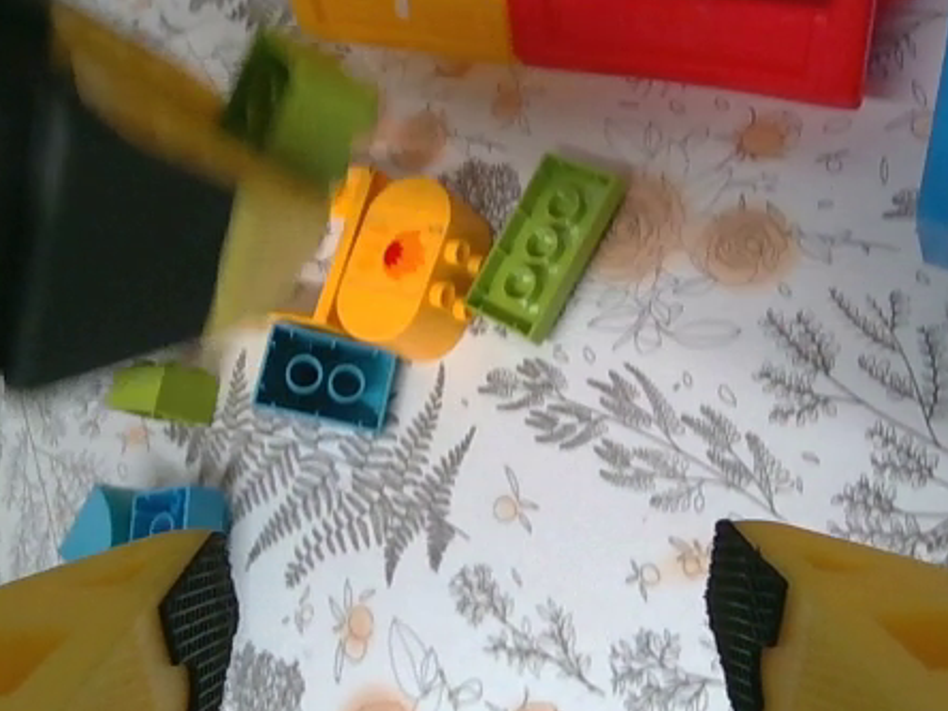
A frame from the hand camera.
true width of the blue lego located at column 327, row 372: 3.0 centimeters.
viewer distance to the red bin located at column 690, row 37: 25.7 centimeters.
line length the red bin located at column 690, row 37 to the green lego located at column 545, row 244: 8.6 centimeters.
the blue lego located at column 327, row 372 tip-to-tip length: 4.9 centimeters.
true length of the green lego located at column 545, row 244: 6.5 centimeters.
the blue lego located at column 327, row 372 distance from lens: 31.1 centimeters.
